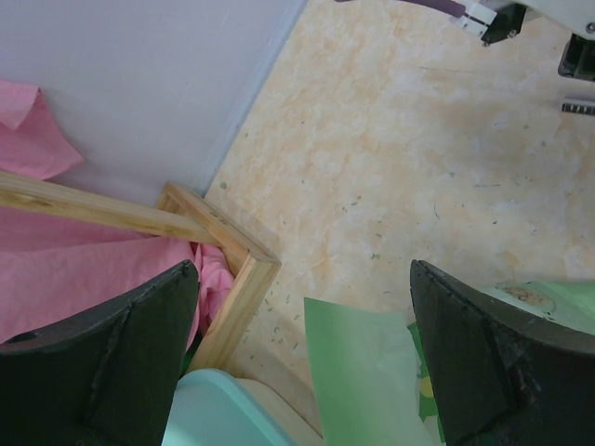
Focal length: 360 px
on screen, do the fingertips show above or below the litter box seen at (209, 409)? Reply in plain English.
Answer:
The fingertips appear above the litter box seen at (209, 409) in the camera image.
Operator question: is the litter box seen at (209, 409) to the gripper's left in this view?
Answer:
Yep.
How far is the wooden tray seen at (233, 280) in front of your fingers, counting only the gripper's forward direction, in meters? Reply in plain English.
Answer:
The approach-axis offset between the TCP and the wooden tray seen at (233, 280) is 0.180 meters.
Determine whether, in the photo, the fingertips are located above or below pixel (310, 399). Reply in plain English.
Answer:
In the photo, the fingertips are above pixel (310, 399).
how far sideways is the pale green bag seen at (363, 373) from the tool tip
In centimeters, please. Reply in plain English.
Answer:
The arm's lateral step to align the jaws with the pale green bag seen at (363, 373) is 3.9 centimeters right.
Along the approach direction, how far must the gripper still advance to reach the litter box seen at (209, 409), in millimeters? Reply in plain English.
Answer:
Looking down the gripper's axis, the fingertips are behind the litter box seen at (209, 409) by 7 millimeters.
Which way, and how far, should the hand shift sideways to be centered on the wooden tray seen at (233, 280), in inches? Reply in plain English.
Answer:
I need to move sideways to line up with the wooden tray seen at (233, 280), and the move is 3.8 inches left.
